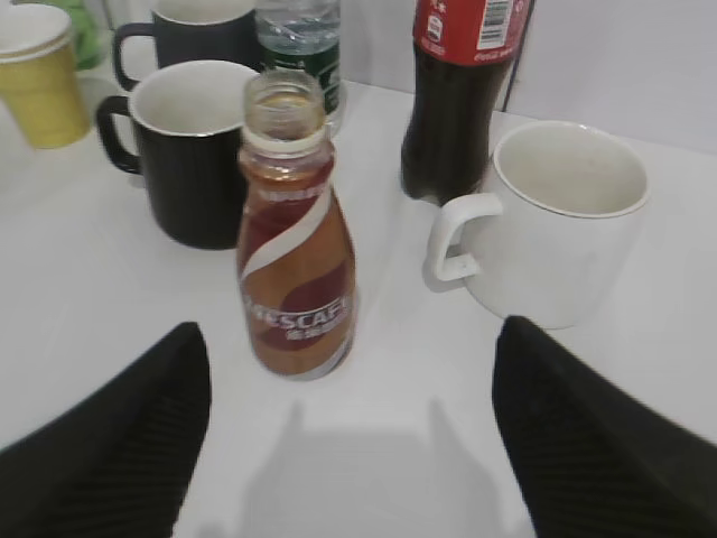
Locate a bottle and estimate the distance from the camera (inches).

(297,258), 8.9 in

